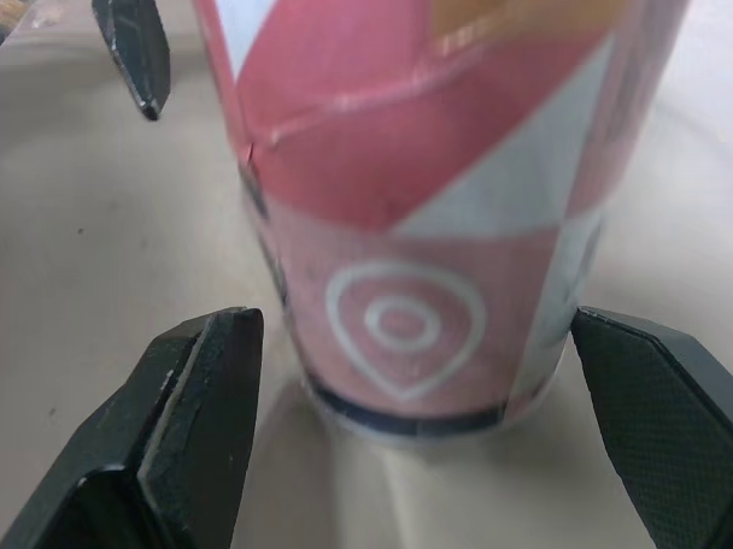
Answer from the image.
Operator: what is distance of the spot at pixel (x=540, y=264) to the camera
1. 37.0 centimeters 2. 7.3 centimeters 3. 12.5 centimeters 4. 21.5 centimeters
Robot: 2
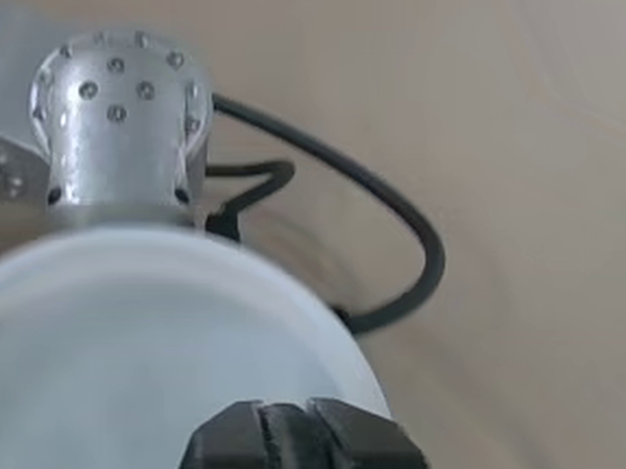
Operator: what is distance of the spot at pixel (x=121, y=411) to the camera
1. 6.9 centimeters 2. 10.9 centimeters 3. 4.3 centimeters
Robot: 2
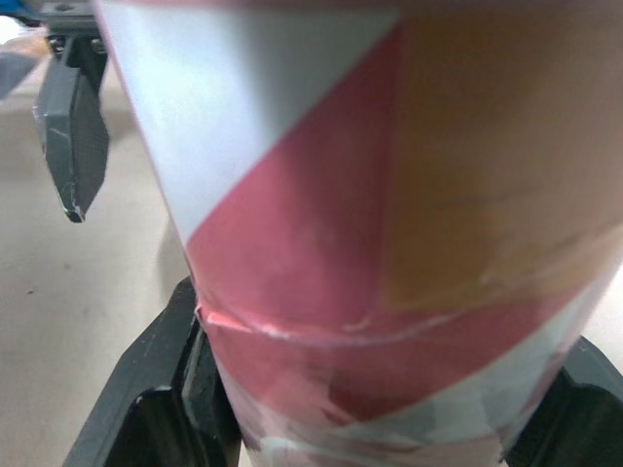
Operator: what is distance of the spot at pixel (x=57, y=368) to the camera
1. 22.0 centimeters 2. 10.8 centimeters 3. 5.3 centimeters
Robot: 2
